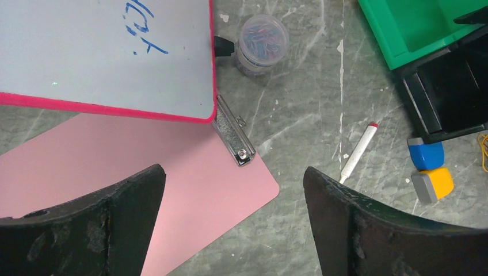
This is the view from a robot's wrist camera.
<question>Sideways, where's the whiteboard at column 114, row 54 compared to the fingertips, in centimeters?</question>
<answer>Estimate: 9.0 centimeters left.</answer>
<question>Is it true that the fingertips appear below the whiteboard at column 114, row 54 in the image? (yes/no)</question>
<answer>Yes.</answer>
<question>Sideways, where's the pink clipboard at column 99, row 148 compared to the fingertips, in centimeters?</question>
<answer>Estimate: 16.7 centimeters left.</answer>
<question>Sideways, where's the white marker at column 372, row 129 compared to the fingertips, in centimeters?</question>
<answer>Estimate: 19.4 centimeters right.</answer>
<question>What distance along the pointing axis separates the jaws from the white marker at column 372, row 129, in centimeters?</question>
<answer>16.3 centimeters ahead.</answer>
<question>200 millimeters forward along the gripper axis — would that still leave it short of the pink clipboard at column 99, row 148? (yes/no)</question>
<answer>No.</answer>
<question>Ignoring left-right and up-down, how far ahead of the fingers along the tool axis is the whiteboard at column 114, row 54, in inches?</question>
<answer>3.2 inches along the approach axis.</answer>
